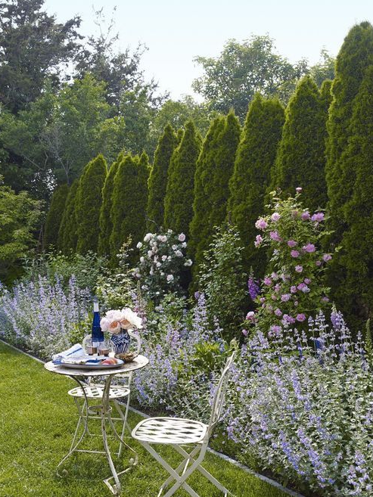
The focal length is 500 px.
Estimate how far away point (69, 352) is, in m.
3.812
